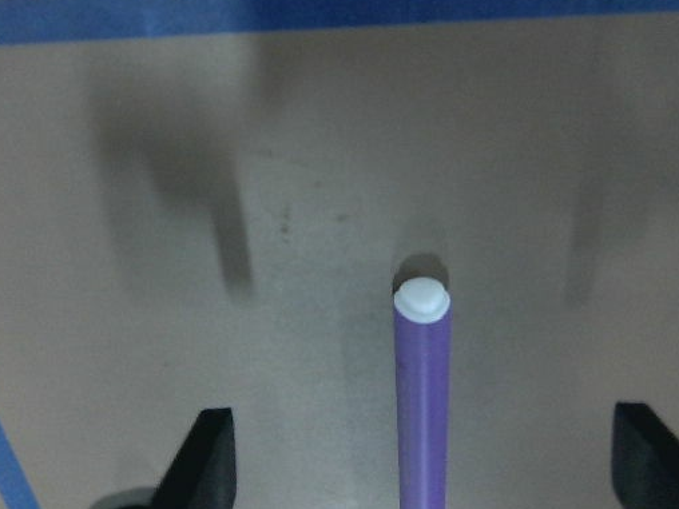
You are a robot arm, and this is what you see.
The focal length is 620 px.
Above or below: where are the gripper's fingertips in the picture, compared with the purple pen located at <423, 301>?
below
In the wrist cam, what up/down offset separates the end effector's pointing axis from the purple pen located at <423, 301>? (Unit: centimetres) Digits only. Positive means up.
+2.8
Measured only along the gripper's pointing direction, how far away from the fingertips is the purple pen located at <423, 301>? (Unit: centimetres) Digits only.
0.9
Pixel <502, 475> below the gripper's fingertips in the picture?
yes
